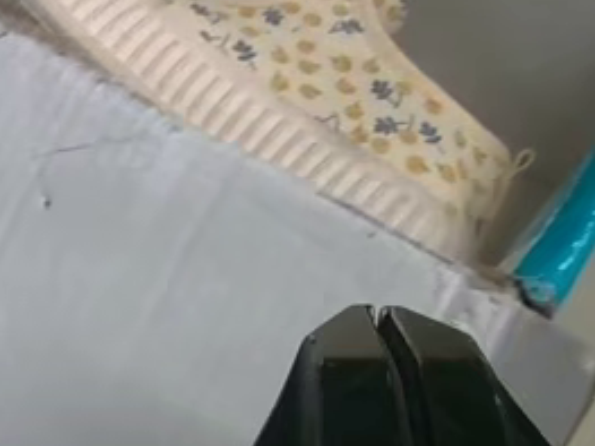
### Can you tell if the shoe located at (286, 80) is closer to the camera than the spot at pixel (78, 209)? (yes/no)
No.

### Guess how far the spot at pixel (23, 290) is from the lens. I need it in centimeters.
15.5 centimeters.

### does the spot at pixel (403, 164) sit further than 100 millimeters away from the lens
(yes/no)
Yes.

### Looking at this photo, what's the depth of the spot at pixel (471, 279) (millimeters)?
133 millimeters.

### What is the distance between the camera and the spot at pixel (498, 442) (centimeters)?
6.8 centimeters.

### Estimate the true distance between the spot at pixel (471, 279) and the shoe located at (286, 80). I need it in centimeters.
10.2 centimeters.

